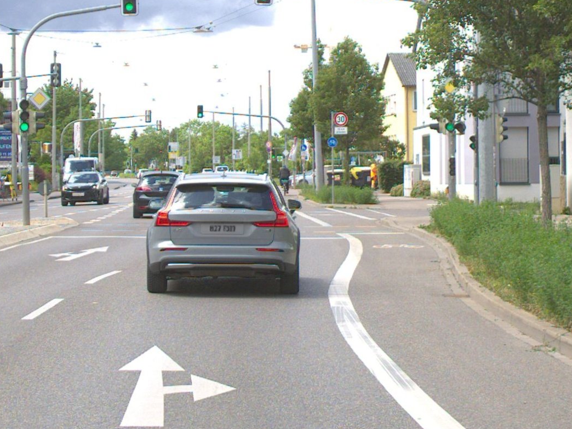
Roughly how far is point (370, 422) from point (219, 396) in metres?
1.51

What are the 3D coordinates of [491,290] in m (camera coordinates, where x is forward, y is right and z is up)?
(22.52, 2.45, -0.90)

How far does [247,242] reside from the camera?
70.8 ft

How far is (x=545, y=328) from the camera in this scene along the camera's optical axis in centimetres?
1747

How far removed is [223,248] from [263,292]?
2.01 meters

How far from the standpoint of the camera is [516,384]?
44.8ft

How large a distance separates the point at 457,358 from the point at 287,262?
6332mm

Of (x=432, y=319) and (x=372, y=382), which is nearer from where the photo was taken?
(x=372, y=382)

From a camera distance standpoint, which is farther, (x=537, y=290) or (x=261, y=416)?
(x=537, y=290)

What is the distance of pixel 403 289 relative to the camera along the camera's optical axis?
24.5m

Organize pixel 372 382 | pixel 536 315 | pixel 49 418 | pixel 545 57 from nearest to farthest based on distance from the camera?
1. pixel 49 418
2. pixel 372 382
3. pixel 536 315
4. pixel 545 57

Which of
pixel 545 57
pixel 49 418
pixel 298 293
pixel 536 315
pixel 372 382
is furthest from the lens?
pixel 545 57

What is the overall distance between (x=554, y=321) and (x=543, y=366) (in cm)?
296

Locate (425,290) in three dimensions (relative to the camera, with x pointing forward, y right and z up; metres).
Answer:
(24.25, 1.80, -0.97)

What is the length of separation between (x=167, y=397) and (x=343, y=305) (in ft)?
28.0

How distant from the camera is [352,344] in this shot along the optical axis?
54.5 ft

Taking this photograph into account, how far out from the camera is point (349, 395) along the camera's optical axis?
1288 centimetres

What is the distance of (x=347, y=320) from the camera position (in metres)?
19.3

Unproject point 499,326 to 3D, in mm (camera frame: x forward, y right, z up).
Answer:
(18540, 2102, -1096)

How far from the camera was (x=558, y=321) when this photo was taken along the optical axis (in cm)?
1771

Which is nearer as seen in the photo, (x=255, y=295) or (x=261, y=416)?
(x=261, y=416)

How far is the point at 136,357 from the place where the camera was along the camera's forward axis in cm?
1520

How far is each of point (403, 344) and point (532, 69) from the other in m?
13.5
